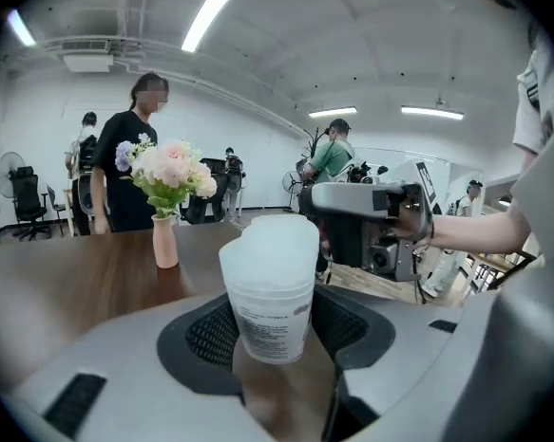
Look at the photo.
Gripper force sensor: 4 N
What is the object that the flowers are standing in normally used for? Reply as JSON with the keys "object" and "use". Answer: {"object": "vase", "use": "holding and displaying flowers"}
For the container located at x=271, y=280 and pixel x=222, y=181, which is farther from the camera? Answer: Pixel x=222, y=181.
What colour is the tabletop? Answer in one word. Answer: Brown
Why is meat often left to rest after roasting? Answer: Resting lets the juices settle back into the meat so that less runs out when it is cut.
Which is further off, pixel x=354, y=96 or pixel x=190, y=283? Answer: Pixel x=354, y=96.
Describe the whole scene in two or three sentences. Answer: A gripper is around a pale cup in the foreground, with a vase of flowers on the table just beyond it. Several people are standing around a large, bright room with white walls and strip lights on the ceiling. Another person's arm reaches in from the right beside a second gripper-like device.
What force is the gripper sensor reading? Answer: The gripper force sensor is reading 4 N.
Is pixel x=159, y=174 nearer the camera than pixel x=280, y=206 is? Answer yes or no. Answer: Yes.
